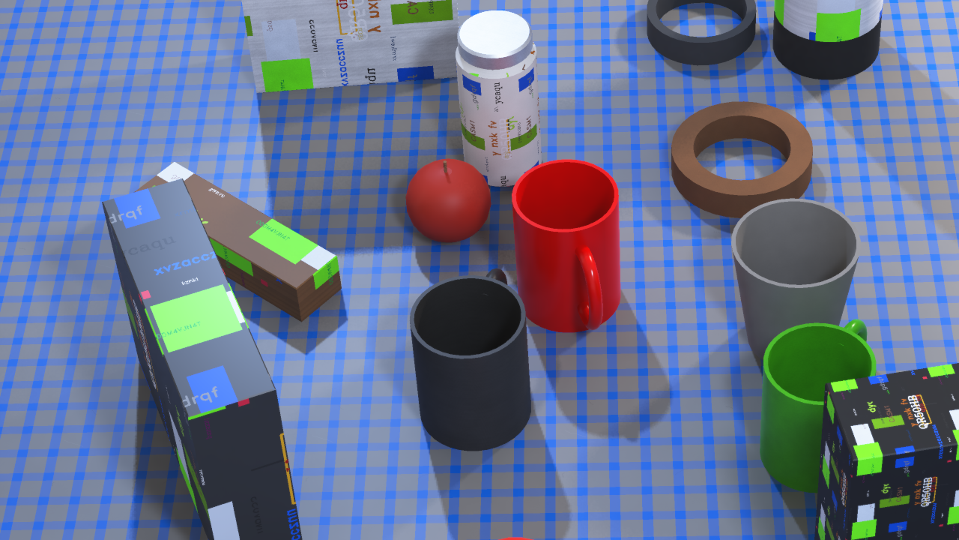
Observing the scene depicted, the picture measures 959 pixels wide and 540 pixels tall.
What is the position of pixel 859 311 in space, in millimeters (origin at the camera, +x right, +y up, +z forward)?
(282, -31, 1731)

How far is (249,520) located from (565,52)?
57.9 centimetres

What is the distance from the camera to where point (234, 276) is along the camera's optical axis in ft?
5.857

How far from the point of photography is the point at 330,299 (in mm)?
1771

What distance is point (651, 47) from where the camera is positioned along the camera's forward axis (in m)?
1.962

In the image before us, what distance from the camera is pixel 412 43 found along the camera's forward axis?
1.920 meters

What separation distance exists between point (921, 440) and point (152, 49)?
0.883 m

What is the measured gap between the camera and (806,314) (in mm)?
1642

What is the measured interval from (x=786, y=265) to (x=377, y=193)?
13.43 inches

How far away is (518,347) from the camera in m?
1.609

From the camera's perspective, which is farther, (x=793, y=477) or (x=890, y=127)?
(x=890, y=127)

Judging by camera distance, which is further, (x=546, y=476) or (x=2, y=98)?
(x=2, y=98)

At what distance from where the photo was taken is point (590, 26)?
198.6 cm

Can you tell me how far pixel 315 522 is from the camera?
1617 millimetres

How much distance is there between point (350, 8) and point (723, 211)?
347mm

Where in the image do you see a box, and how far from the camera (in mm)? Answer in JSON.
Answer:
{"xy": [202, 367], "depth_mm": 1503}

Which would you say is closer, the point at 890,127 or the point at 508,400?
the point at 508,400

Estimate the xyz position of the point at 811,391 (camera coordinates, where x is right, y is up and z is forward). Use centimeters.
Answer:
(23.3, -8.6, 164.5)
